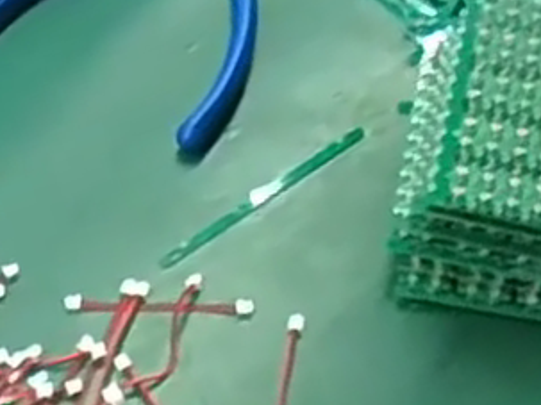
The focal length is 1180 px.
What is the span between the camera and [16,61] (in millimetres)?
432

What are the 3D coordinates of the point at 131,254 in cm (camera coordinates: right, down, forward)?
(-4.5, 1.7, 38.3)

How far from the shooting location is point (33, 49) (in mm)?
436

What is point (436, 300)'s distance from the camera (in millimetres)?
379

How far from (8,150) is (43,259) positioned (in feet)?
0.162

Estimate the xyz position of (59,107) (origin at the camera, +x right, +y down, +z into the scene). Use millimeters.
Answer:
(-76, -34, 420)

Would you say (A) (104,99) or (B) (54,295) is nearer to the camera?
(B) (54,295)

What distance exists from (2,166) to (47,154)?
16 mm

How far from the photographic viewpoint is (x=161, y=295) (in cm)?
37.4

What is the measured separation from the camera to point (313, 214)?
15.78 inches

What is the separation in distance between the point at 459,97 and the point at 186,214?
0.098m

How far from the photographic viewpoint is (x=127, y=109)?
0.420 m

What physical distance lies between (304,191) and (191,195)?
1.51 inches

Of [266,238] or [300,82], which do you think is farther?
[300,82]

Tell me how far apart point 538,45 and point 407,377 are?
0.362 feet

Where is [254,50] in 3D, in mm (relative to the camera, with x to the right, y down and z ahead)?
(-6, -56, 435)

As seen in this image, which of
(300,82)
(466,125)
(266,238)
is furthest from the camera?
(300,82)

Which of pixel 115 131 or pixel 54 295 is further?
pixel 115 131

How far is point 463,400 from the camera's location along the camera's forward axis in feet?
1.197

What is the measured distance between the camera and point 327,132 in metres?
0.419

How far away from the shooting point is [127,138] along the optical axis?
0.413m

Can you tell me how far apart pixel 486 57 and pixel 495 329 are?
3.30 inches

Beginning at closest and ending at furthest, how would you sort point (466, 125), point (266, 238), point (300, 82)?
point (466, 125)
point (266, 238)
point (300, 82)
